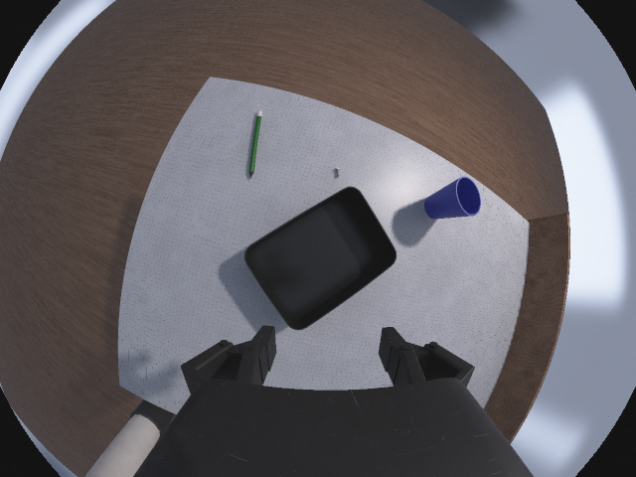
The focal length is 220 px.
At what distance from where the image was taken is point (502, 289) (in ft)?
1.559

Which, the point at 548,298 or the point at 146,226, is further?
the point at 548,298

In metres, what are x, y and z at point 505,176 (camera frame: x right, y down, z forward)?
(1.816, -0.602, 1.504)

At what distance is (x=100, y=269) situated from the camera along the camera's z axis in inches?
32.70

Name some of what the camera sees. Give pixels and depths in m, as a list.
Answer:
- pen (254, 143): 0.364 m
- cup (450, 203): 0.343 m
- bin (321, 257): 0.376 m

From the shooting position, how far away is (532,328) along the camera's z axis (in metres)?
0.419

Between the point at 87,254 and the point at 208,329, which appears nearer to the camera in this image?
the point at 208,329

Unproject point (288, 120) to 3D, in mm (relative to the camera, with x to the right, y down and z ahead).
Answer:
(-59, -235, 390)

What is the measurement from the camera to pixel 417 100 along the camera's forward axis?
134.3cm

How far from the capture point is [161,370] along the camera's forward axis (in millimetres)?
298

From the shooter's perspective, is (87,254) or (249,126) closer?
(249,126)

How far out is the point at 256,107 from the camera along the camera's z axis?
380 millimetres

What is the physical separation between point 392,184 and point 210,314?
1.401ft

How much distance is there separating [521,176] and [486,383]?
2.352 m

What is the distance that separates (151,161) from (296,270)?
1.204m

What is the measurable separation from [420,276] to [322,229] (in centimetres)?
23.1

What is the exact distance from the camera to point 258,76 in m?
1.115

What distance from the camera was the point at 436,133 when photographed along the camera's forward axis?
134.1cm
